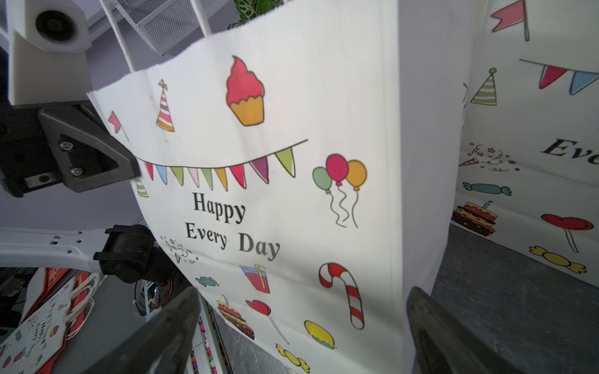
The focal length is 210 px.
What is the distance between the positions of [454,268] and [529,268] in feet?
0.239

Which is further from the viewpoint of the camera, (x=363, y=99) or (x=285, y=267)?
(x=285, y=267)

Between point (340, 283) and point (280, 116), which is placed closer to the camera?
point (280, 116)

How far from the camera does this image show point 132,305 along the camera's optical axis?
48.7 centimetres

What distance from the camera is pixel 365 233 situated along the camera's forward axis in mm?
87

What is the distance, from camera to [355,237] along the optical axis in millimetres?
90

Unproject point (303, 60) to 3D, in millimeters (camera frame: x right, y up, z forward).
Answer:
(1, 37, 69)

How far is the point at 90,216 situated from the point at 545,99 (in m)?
0.928

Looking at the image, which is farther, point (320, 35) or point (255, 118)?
point (255, 118)

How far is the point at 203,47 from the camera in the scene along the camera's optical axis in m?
0.086

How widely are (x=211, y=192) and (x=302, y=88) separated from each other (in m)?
0.084

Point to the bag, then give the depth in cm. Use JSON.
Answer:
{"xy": [276, 194], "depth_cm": 10.2}

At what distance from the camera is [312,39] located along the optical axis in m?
0.065

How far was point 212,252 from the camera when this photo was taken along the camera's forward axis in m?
0.155

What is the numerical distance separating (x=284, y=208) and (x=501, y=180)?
222 mm

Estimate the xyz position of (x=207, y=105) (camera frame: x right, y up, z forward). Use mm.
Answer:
(-44, 33, 99)

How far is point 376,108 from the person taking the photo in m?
0.064

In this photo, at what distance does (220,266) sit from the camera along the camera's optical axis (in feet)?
0.520
